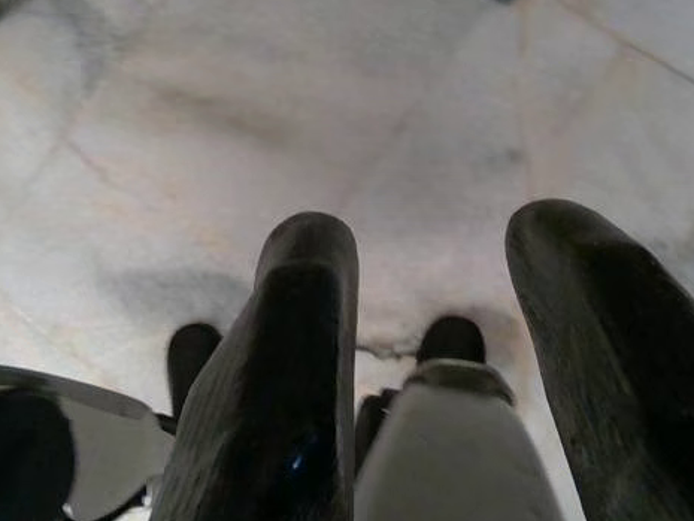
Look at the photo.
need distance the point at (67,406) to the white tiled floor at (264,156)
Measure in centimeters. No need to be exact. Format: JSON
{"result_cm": 36}
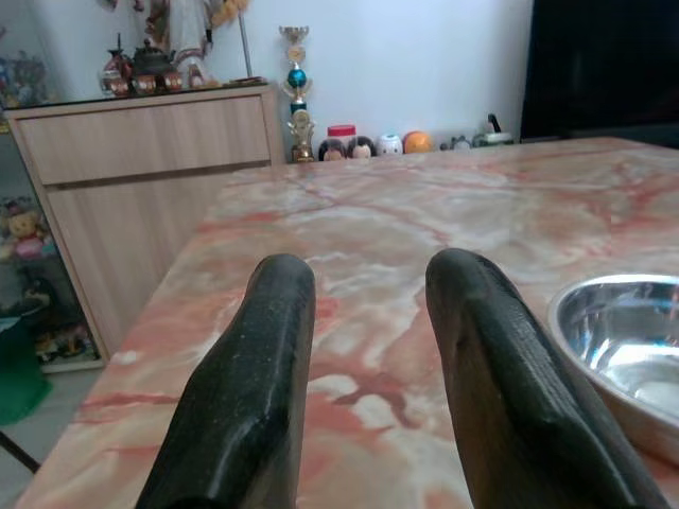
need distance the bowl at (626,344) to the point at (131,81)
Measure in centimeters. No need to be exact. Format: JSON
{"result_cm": 108}
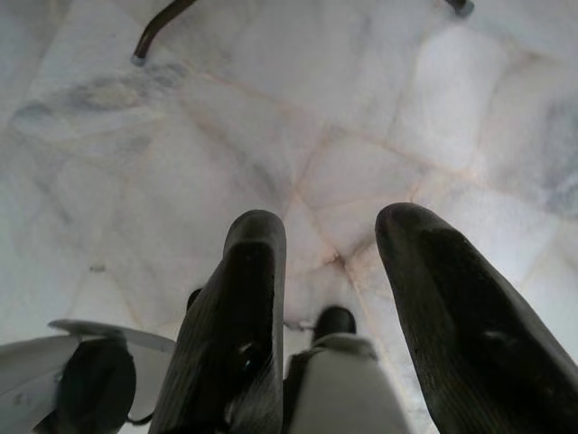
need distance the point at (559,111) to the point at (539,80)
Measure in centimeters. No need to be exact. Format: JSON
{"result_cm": 6}
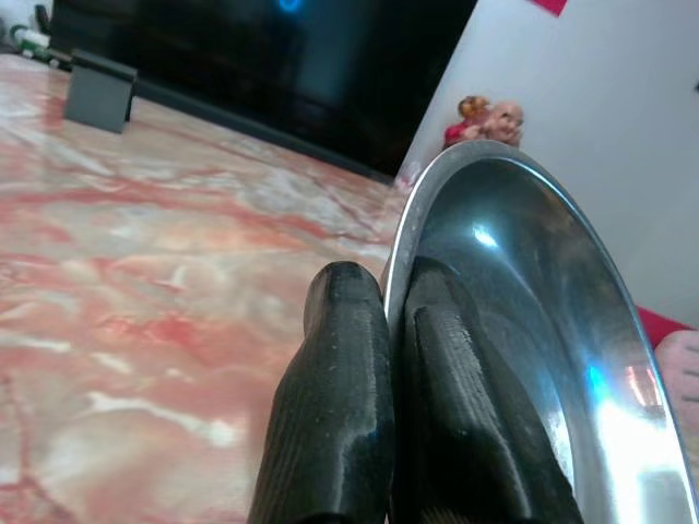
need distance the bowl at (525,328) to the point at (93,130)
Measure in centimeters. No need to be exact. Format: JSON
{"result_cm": 55}
